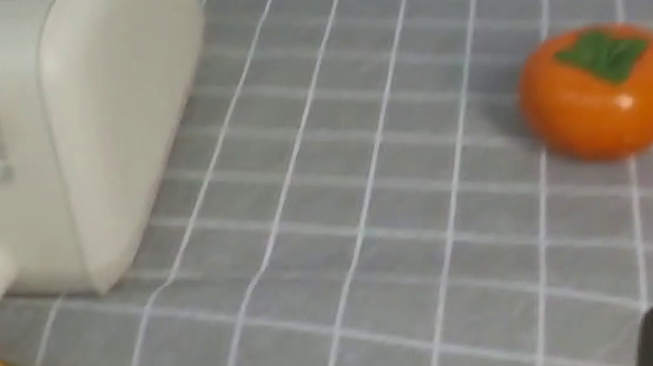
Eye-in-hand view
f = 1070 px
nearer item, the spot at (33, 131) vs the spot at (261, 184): The spot at (33, 131).
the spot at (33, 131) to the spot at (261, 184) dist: 7.3 inches.
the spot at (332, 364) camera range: 20.9 inches.
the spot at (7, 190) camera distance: 19.9 inches.
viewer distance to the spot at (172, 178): 25.4 inches.
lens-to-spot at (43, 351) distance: 21.5 inches.
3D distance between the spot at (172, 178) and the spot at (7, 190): 6.0 inches.
